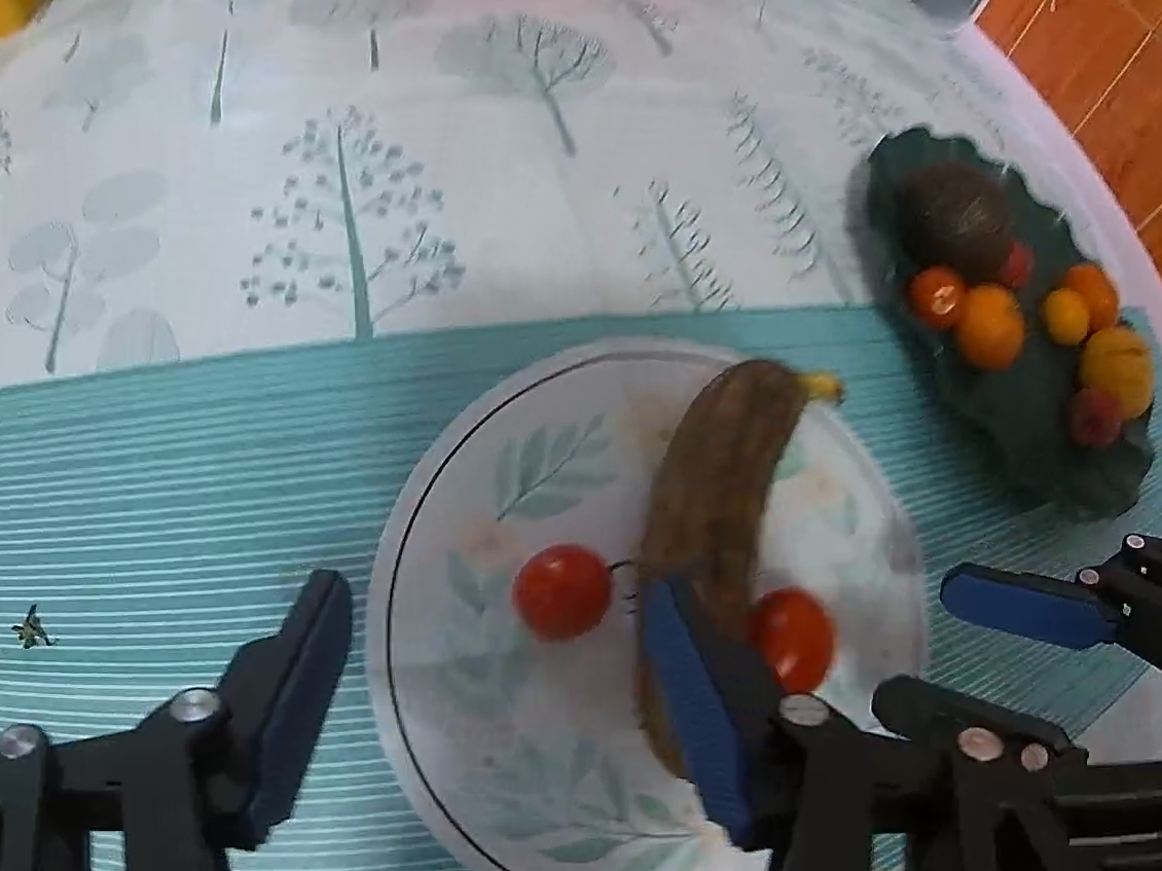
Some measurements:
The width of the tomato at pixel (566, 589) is three centimetres.
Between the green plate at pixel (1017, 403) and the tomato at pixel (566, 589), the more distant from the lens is the green plate.
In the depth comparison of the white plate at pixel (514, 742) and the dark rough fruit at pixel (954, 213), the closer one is the white plate.
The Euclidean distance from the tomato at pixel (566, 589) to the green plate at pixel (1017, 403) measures twenty-five centimetres.
